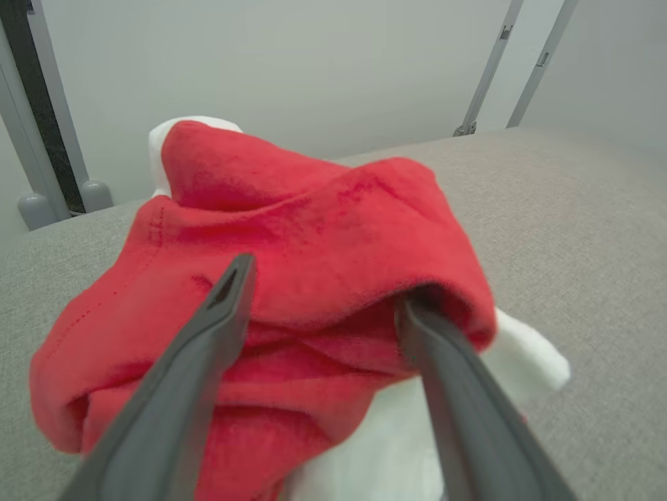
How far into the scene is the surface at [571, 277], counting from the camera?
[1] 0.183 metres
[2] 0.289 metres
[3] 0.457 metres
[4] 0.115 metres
[2] 0.289 metres
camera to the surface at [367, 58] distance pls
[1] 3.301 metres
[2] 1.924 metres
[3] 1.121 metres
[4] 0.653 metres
[4] 0.653 metres
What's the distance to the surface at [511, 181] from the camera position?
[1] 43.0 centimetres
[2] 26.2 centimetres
[1] 43.0 centimetres
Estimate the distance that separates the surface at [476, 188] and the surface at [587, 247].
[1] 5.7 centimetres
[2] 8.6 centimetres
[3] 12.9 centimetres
[3] 12.9 centimetres
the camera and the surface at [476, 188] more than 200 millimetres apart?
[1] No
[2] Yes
[2] Yes
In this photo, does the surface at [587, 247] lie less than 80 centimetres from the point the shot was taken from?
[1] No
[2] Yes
[2] Yes
